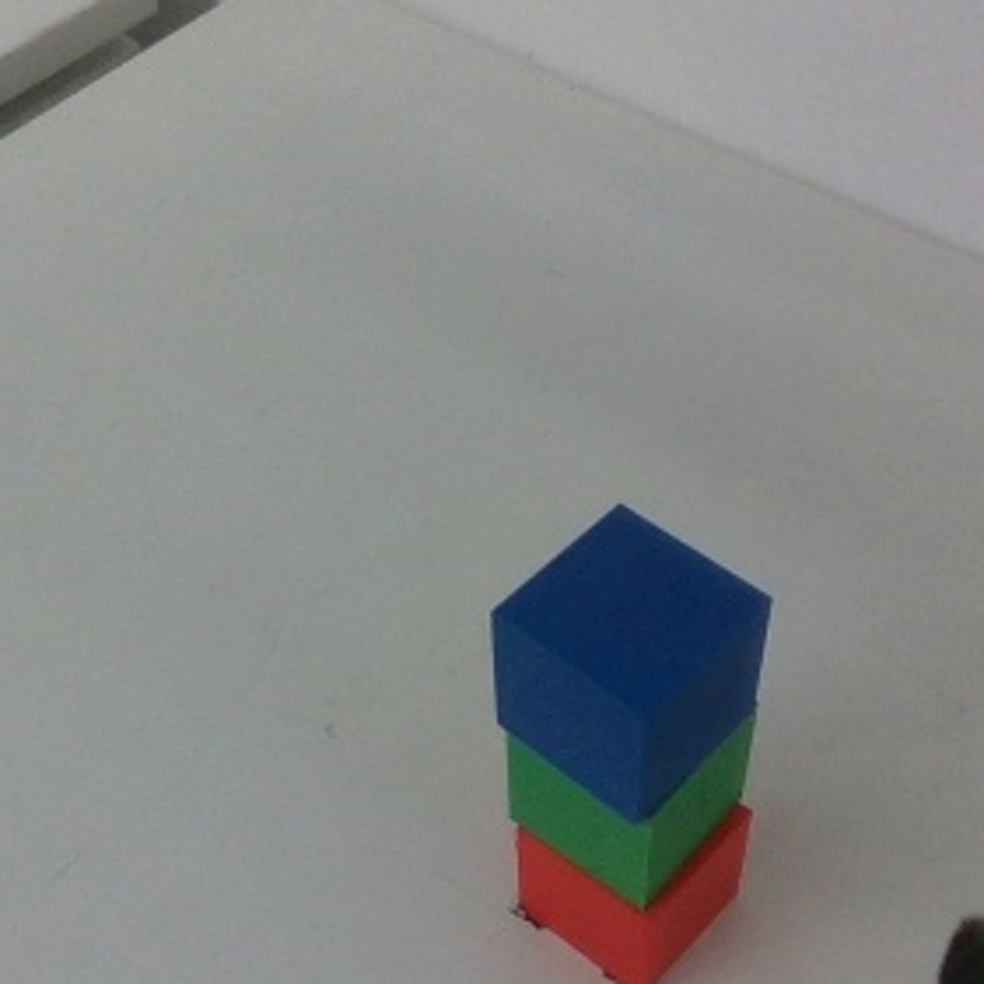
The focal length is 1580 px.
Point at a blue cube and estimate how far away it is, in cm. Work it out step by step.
Pixel: (632, 625)
Edge pixels: (529, 582), (731, 734)
Size in pixels = sqrt((731 - 529)**2 + (734 - 582)**2) = 253 px
Actual size ~ 6.7 cm
Depth = focal length * actual size / size in pixels = 1580 * 6.7 / 253 = 41.8 cm
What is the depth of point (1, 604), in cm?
60.7
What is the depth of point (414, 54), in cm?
79.9
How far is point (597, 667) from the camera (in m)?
0.385
